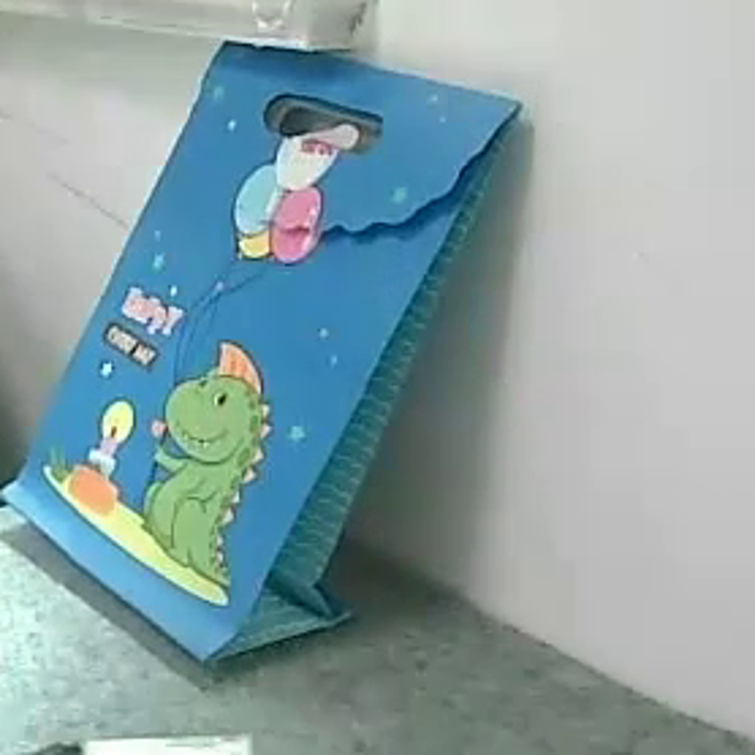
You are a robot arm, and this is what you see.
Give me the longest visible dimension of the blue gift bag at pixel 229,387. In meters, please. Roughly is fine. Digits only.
0.27
